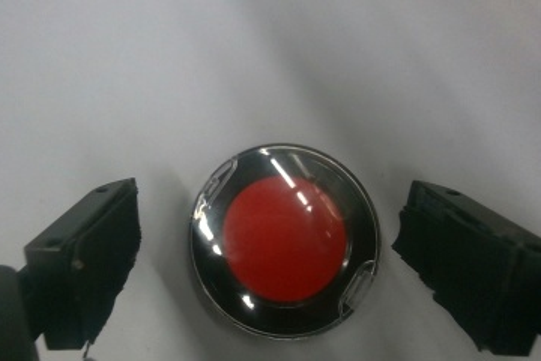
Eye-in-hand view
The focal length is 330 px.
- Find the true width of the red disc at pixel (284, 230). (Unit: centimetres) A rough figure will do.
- 4 centimetres
